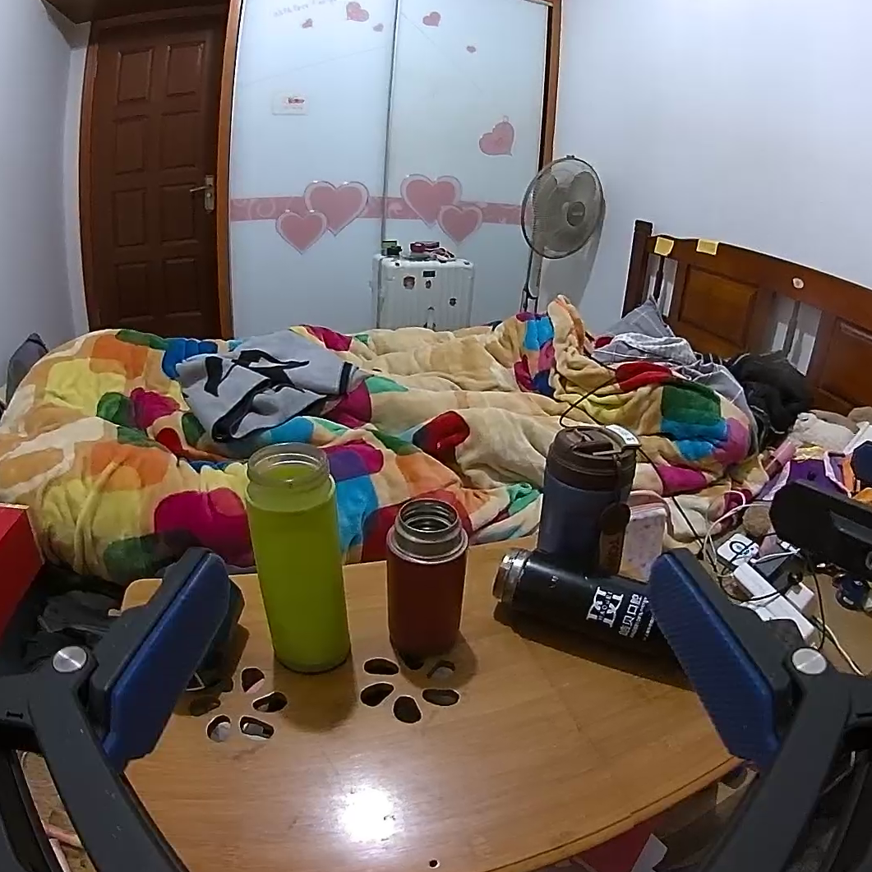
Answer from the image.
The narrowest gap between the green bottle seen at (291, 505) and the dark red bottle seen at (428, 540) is 3cm.
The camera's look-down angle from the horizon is 25°.
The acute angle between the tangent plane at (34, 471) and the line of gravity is 76°.
